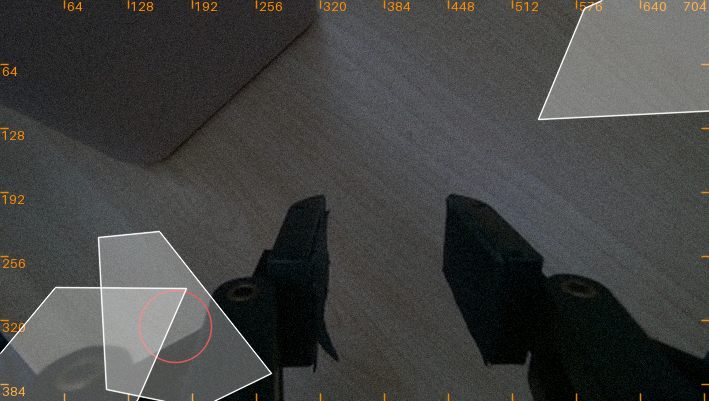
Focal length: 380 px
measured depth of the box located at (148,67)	6 in.
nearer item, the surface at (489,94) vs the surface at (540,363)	The surface at (540,363).
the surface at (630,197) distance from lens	8 in.
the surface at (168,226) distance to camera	8 in.
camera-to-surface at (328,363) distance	8 in.
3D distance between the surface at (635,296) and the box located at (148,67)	10 in.
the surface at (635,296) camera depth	8 in.
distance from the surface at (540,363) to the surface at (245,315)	2 in.
